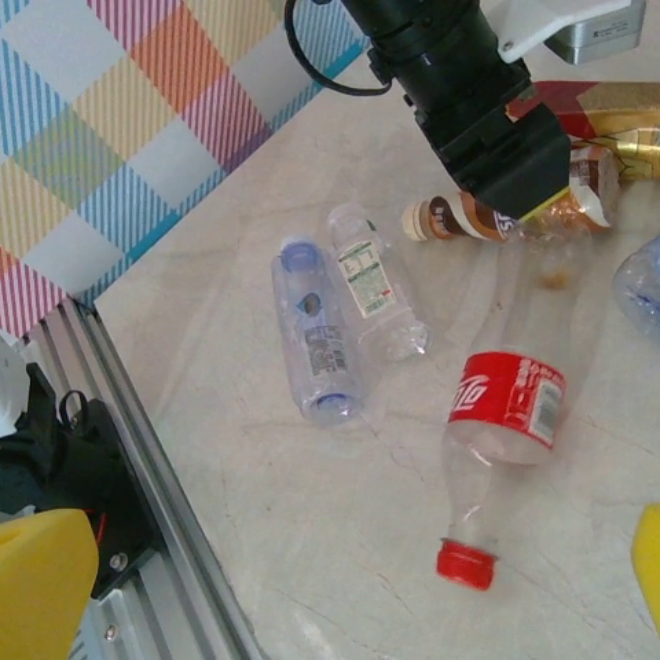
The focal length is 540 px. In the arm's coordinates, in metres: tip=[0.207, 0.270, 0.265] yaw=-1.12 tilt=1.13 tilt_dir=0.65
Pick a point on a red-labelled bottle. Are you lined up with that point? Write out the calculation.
Red-labelled bottle: at (505, 406)
Where the gripper would land, going straight down: below the picture
Gap right in the picture ~ 0.006 m
Gap up in the picture ~ 0.118 m
Picture right, in the arm's axes = (cos(yaw), sin(yaw)) = (cos(-1.12), sin(-1.12)) = (0.436, -0.900)
Picture up, in the arm's axes = (-sin(yaw), cos(yaw)) = (0.900, 0.436)
Move = gap right * picture right + gap up * picture up = 0.006 * (0.436, -0.900) + 0.118 * (0.900, 0.436) = (0.109, 0.046) m
New position = tip + move = (0.207, 0.270) + (0.109, 0.046) = (0.316, 0.316) m
Distance to move = sqrt(0.109**2 + 0.046**2) = 0.118 m
Lined up (within 0.02 m)? 0.118 >= 0.02, so no
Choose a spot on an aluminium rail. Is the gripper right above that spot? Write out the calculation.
Aluminium rail: at (171, 498)
Where the gripper would land, going straight down: below the picture
Gap right in the picture ~ -0.286 m
Gap up in the picture ~ 0.131 m
Picture right, in the arm's axes = (cos(yaw), sin(yaw)) = (cos(-1.12), sin(-1.12)) = (0.436, -0.900)
Picture up, in the arm's axes = (-sin(yaw), cos(yaw)) = (0.900, 0.436)
Move = gap right * picture right + gap up * picture up = -0.286 * (0.436, -0.900) + 0.131 * (0.900, 0.436) = (-0.007, 0.315) m
New position = tip + move = (0.207, 0.270) + (-0.007, 0.315) = (0.200, 0.585) m
Distance to move = sqrt((-0.007)**2 + 0.315**2) = 0.315 m
Lined up (within 0.02 m)? 0.315 >= 0.02, so no
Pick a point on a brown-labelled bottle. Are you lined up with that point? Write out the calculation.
Brown-labelled bottle: at (470, 217)
Where the gripper would land, going straight down: below the picture
Gap right in the picture ~ 0.006 m
Gap up in the picture ~ 0.288 m
Picture right, in the arm's axes = (cos(yaw), sin(yaw)) = (cos(-1.12), sin(-1.12)) = (0.436, -0.900)
Picture up, in the arm's axes = (-sin(yaw), cos(yaw)) = (0.900, 0.436)
Move = gap right * picture right + gap up * picture up = 0.006 * (0.436, -0.900) + 0.288 * (0.900, 0.436) = (0.262, 0.120) m
New position = tip + move = (0.207, 0.270) + (0.262, 0.120) = (0.469, 0.390) m
Distance to move = sqrt(0.262**2 + 0.120**2) = 0.288 m
Lined up (within 0.02 m)? 0.288 >= 0.02, so no
